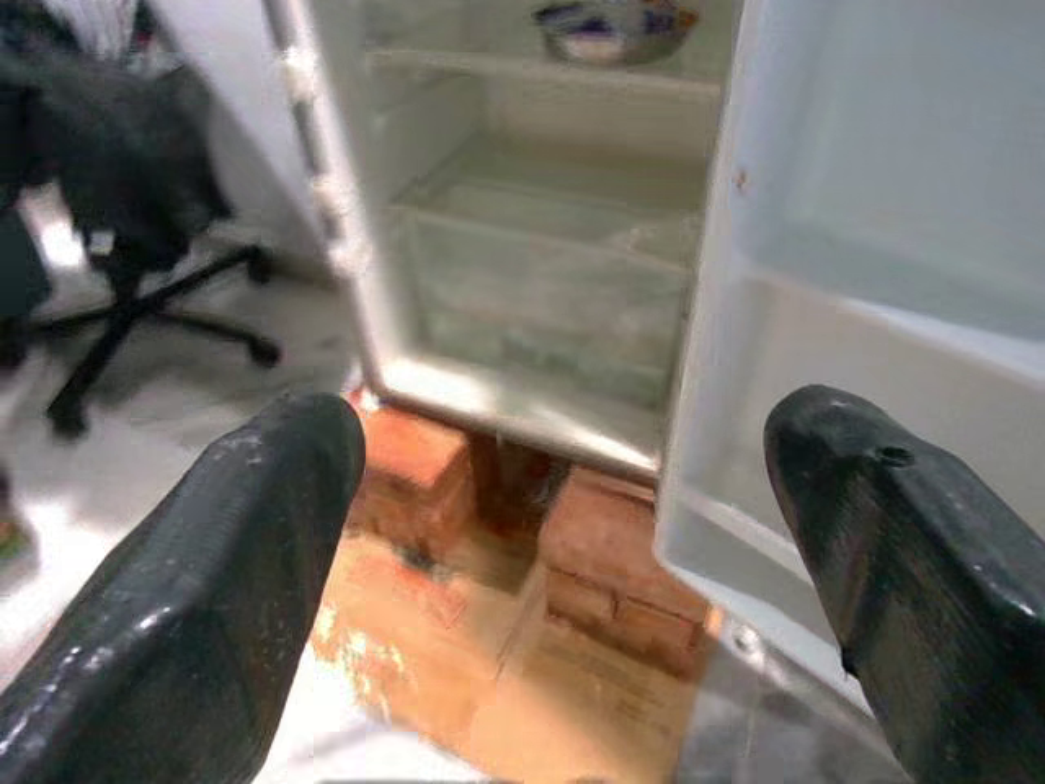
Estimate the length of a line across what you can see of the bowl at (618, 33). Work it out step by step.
Real span ≈ 13.3 cm
Endpoints: (542, 33), (689, 33)
Span in the image = 689 - 542 = 147 px
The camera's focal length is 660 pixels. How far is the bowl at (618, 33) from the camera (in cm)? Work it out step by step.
Distance = focal length × real span / span in the image = 660 × 13.3 / 147 = 59.7 cm
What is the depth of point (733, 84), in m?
0.350
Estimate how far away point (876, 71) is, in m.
0.360
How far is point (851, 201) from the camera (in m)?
0.409
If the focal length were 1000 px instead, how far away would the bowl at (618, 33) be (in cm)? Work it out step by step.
Distance = focal length × real span / span in the image = 1000 × 13.3 / 147 = 90.5 cm
